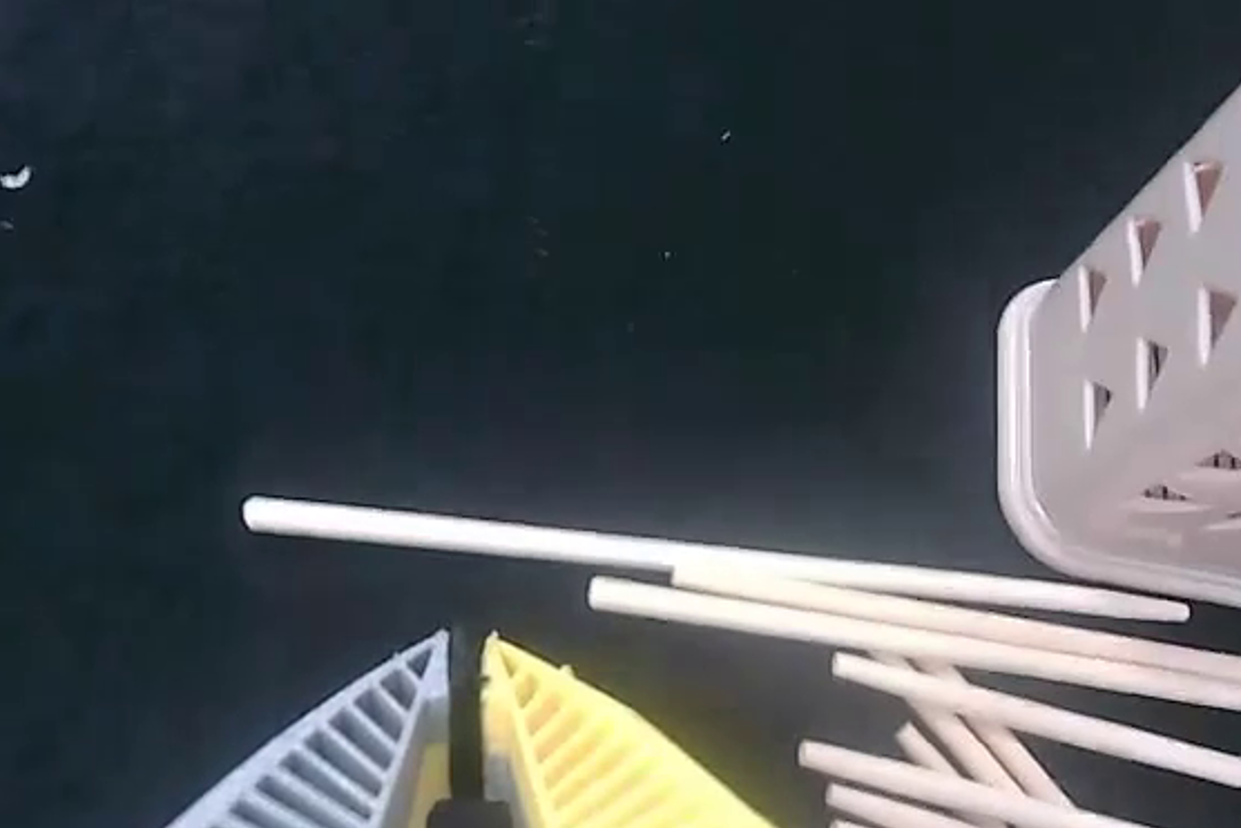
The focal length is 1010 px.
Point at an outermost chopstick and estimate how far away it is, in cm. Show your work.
Position in the image: (686, 554)
Endpoints: (241, 513), (1185, 607)
Span in pixels = √((1185 - 241)² + (607 - 513)²) = 949 px
True span ≈ 19.6 cm
Depth = focal length × true span / span in pixels = 1010 × 19.6 / 949 = 20.9 cm
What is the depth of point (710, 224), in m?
0.239
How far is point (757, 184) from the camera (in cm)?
24.5
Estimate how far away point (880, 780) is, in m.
0.195
